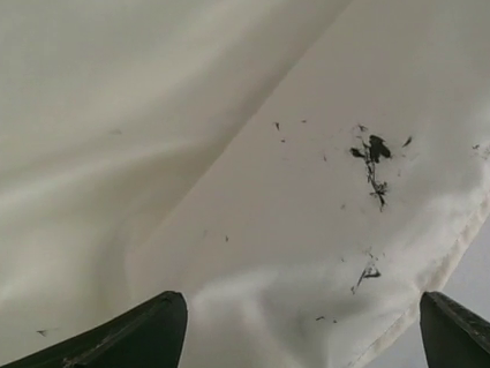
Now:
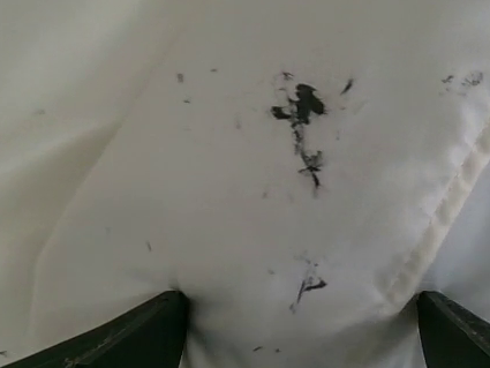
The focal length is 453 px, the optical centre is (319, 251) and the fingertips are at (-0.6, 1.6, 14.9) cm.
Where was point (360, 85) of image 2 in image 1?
[416, 142]
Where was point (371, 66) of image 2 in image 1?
[424, 130]
